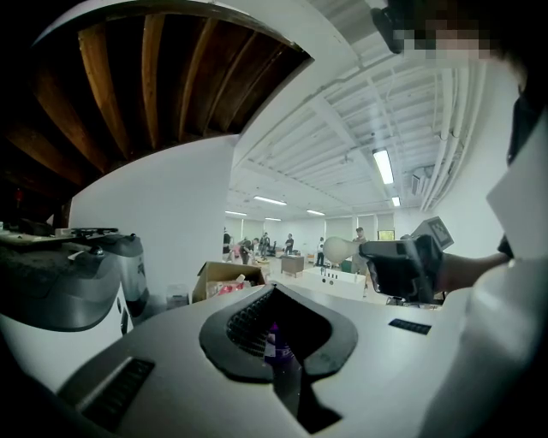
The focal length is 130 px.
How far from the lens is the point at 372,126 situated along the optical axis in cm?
121.3

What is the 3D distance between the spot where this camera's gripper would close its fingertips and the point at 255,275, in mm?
1243

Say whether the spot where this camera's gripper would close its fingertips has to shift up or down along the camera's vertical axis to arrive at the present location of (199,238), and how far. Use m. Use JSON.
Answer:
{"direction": "down", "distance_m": 0.142}

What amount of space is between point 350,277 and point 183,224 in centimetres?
326.2

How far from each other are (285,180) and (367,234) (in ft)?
12.314

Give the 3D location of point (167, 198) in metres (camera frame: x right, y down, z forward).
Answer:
(-1.053, -0.227, 1.087)

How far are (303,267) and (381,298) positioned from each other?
2.622 metres

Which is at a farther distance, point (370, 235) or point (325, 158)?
point (370, 235)

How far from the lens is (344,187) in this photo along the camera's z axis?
10.158 feet

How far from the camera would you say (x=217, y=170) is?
58.16 inches

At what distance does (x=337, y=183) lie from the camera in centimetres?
303.0

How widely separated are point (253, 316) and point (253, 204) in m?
4.543

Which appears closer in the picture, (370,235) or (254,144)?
(254,144)

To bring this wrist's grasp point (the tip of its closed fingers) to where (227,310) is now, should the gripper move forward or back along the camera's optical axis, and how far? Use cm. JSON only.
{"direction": "back", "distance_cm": 4.4}

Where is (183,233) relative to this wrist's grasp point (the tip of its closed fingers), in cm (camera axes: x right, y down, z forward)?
(-92.5, 7.8, 107.9)

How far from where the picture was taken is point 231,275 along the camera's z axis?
42.91 inches

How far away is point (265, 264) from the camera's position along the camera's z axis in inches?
186.72

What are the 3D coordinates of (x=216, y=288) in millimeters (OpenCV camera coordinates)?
(-446, 546, 917)

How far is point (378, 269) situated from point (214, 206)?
1.550 m

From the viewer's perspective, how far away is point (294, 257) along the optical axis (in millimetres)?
4326

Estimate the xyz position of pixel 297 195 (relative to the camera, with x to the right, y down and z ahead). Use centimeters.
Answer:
(81.3, -80.6, 407.3)

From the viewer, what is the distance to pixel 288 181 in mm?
3086

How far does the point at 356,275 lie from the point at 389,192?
2439mm

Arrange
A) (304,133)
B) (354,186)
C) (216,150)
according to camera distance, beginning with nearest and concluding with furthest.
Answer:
(216,150) < (304,133) < (354,186)

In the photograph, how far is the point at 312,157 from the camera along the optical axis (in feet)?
7.245

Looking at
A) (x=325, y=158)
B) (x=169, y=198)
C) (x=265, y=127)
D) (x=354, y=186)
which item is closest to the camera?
(x=169, y=198)

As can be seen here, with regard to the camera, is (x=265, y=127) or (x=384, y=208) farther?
(x=384, y=208)
